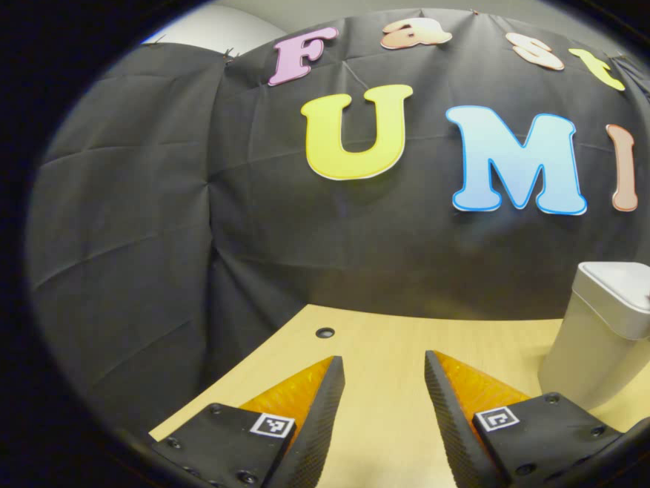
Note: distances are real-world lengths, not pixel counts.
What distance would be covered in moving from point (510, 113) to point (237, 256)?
3.608 feet

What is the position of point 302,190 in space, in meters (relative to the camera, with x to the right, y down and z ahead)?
(-0.078, -0.192, 0.736)

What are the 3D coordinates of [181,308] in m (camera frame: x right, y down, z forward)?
(-0.589, 0.275, 0.793)

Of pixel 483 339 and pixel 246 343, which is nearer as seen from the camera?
pixel 483 339

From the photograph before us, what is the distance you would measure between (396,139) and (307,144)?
27.4 cm

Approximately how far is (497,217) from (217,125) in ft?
3.797

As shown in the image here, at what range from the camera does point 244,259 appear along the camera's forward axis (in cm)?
92.2

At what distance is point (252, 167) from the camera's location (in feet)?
2.660

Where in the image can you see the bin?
(599, 343)

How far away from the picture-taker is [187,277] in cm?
83.4

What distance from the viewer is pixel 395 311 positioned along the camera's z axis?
0.708 metres

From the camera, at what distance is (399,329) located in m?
0.669

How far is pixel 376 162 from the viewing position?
0.601 meters

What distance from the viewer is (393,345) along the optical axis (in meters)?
0.595

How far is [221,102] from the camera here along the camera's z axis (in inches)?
33.57

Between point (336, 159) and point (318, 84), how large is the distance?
1.116 feet

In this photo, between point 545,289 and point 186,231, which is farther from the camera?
point 186,231

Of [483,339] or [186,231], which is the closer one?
[483,339]
